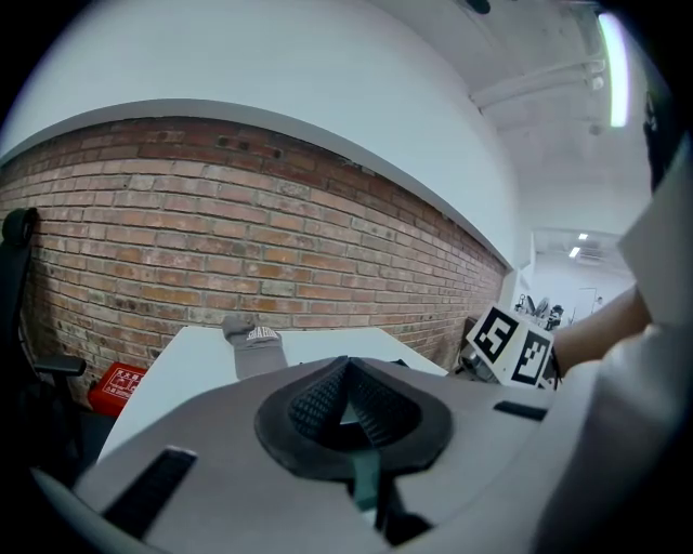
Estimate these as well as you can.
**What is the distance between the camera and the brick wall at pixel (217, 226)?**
Around 0.424 meters.

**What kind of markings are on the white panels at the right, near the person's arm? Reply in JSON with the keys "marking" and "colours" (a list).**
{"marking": "square blocky marker patterns", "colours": ["black", "white"]}

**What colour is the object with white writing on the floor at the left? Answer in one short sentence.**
It is red.

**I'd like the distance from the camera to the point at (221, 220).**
Around 0.427 meters.

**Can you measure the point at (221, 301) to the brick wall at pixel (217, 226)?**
Around 0.243 meters.

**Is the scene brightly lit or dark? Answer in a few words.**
Fairly brightly lit

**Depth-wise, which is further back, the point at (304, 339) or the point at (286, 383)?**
The point at (304, 339).

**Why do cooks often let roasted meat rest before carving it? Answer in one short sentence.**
Resting helps the meat keep more of its juices when it is cut.

